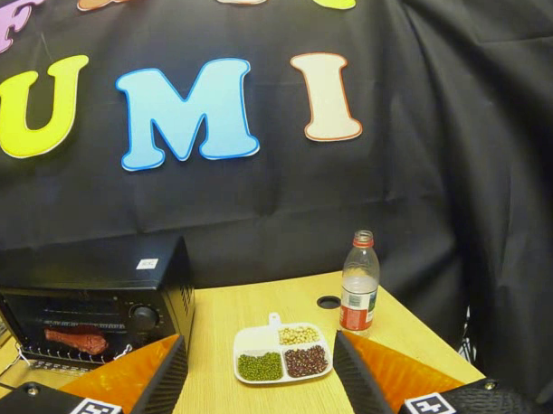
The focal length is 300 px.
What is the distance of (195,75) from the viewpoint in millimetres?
649

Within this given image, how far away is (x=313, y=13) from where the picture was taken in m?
0.70

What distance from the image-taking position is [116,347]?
356 mm

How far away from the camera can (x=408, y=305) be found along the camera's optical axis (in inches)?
29.83

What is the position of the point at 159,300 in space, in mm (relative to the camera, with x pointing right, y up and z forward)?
(-150, -137, 337)

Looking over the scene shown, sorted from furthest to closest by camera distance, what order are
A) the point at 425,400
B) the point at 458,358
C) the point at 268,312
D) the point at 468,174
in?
the point at 468,174, the point at 268,312, the point at 458,358, the point at 425,400

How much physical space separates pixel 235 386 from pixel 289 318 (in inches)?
7.73

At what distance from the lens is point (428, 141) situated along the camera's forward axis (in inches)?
30.24

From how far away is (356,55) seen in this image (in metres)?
0.73

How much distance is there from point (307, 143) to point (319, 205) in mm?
180

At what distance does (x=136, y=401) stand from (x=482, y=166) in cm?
90.3

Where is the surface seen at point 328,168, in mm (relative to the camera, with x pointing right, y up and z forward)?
(134, 111, 726)

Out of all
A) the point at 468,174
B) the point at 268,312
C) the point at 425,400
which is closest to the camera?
the point at 425,400

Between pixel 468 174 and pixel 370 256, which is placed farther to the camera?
pixel 468 174

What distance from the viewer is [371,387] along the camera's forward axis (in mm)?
83

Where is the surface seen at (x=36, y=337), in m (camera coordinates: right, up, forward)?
(-0.413, -0.255, 0.326)

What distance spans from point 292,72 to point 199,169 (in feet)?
1.24

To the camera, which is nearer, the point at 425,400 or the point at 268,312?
the point at 425,400

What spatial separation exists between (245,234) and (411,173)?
0.51 meters

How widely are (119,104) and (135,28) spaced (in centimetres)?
27.8

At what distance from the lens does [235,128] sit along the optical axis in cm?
67.5

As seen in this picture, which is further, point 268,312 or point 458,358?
point 268,312

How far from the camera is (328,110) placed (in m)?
0.72
